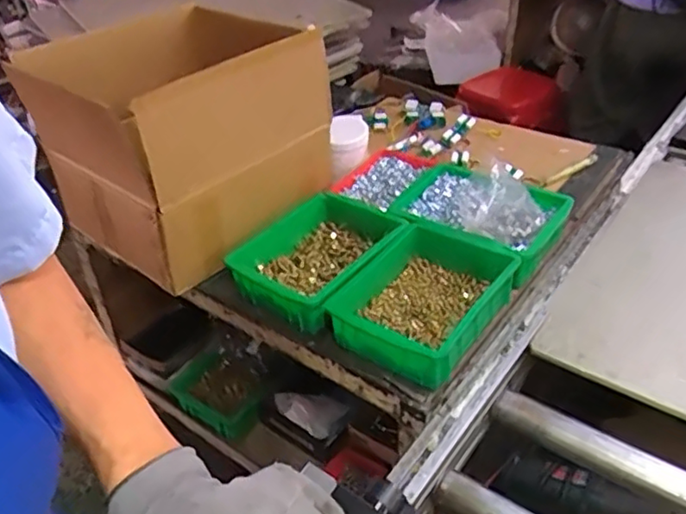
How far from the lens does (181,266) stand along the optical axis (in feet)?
2.993

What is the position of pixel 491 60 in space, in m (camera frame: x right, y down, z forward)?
(0.548, -0.728, 2.339)

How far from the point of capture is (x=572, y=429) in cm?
78.9

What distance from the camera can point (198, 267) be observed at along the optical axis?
944 mm

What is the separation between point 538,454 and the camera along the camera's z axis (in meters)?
0.900

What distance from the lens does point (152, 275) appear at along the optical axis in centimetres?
96.8

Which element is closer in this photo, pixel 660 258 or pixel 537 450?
pixel 537 450

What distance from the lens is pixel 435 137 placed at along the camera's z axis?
4.285 feet

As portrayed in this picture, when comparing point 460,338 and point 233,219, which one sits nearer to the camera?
point 460,338

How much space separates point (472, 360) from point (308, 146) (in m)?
0.478

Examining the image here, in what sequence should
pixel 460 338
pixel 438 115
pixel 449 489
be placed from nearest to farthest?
pixel 449 489, pixel 460 338, pixel 438 115

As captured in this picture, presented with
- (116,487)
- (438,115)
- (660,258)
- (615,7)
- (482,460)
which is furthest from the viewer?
(615,7)

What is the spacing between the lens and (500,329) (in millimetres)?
904

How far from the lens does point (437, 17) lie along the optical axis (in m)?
2.565

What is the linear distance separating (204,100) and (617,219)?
79.6cm

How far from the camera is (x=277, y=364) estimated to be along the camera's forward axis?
1.294 m

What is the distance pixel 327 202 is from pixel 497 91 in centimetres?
159.6

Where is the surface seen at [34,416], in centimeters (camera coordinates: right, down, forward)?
(-15.1, 7.8, 29.7)

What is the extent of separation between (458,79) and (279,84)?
1555 millimetres

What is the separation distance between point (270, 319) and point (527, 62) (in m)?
1.976

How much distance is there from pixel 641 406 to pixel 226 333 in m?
0.823

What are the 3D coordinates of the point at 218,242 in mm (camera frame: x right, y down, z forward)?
(-193, -22, 956)

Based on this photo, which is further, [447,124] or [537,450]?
[447,124]
